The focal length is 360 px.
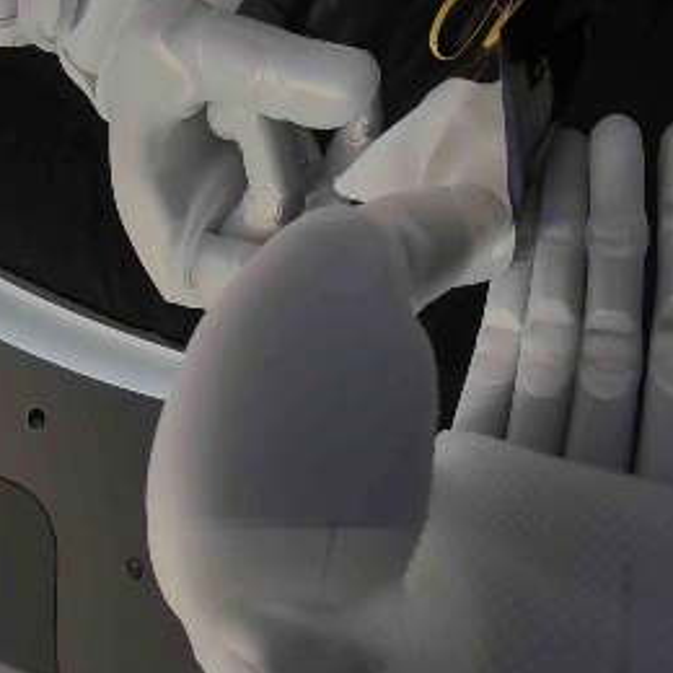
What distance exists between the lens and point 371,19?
90.1cm

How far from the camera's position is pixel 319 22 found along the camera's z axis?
897 mm

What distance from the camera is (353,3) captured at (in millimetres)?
871

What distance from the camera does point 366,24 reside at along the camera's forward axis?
2.992 feet

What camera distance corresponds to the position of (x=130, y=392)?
135.0 centimetres

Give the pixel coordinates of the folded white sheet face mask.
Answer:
[430,151]

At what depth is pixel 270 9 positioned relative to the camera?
0.870 m

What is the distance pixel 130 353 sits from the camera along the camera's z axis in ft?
4.616
